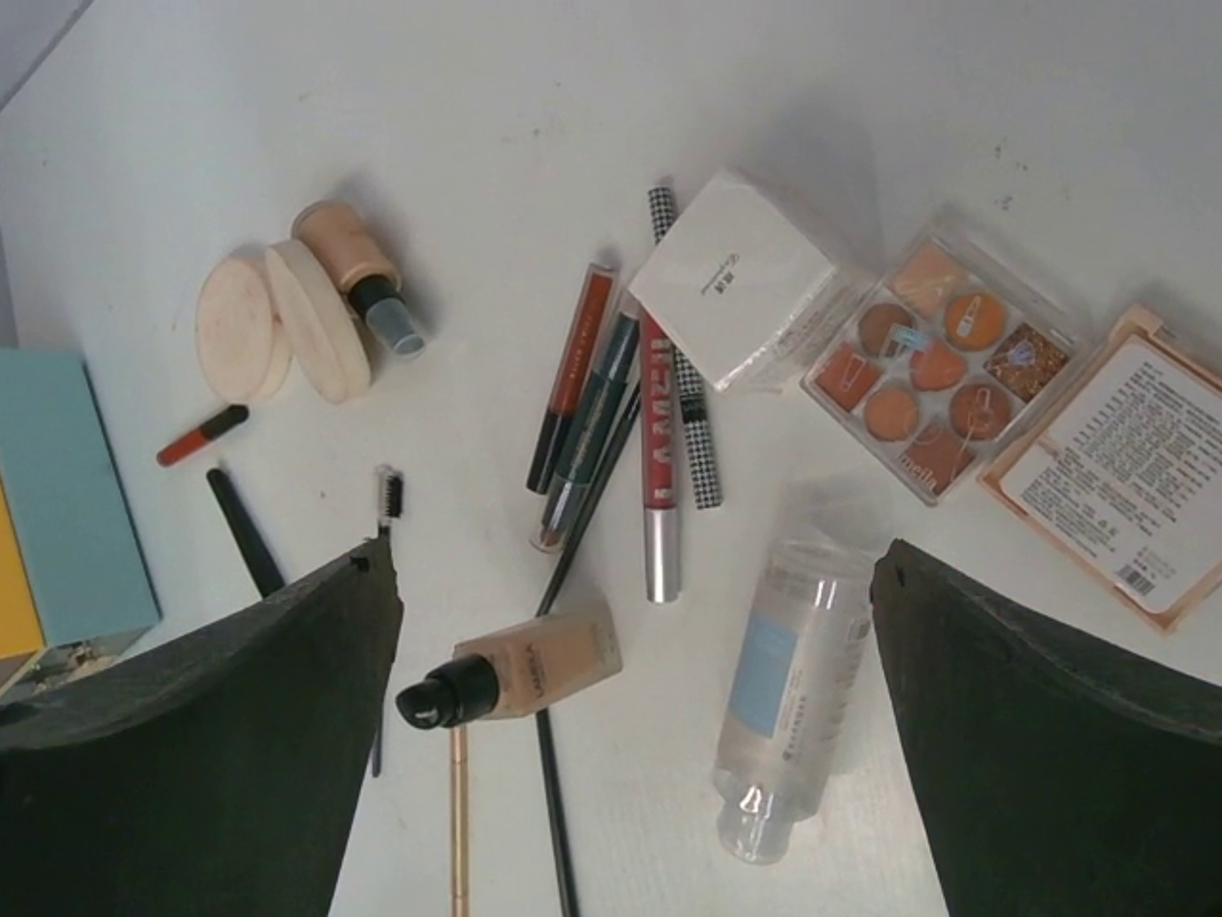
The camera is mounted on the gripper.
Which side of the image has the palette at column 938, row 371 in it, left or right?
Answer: right
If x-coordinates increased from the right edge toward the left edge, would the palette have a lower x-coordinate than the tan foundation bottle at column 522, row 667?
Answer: yes
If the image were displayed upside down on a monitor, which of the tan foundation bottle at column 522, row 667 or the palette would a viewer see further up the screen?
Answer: the tan foundation bottle
